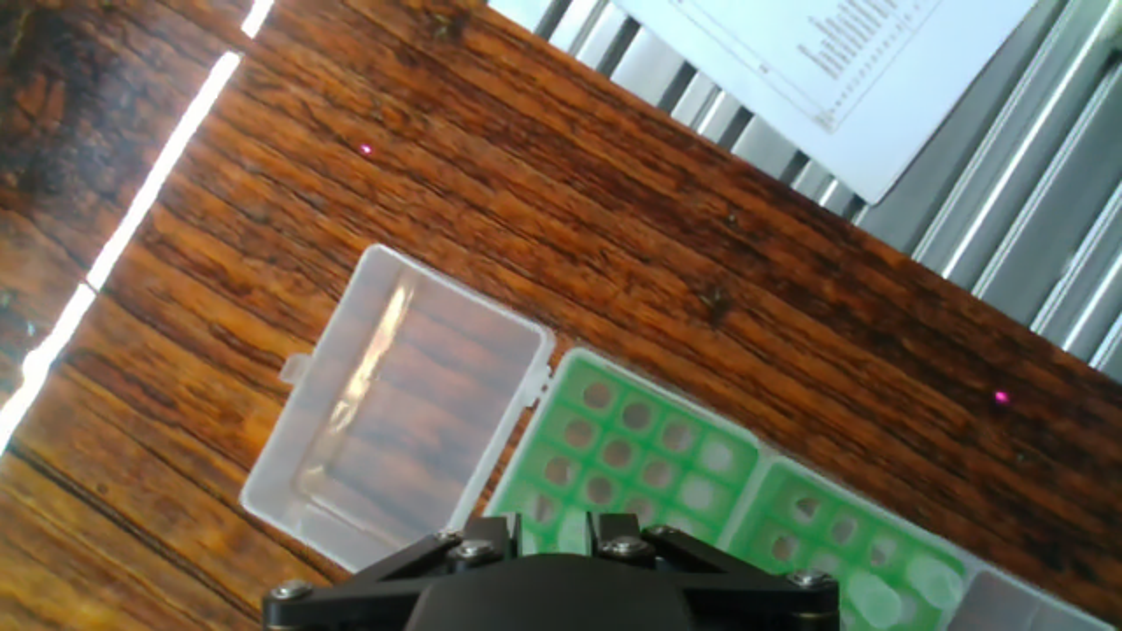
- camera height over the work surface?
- 44.6 cm
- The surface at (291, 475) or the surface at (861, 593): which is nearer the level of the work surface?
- the surface at (291, 475)
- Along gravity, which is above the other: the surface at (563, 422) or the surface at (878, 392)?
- the surface at (563, 422)
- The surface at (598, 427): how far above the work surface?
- 13.5 cm
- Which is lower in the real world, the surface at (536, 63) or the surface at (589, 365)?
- the surface at (536, 63)
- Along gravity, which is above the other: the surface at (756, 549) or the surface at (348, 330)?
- the surface at (756, 549)
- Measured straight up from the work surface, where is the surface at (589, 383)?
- 13.4 cm
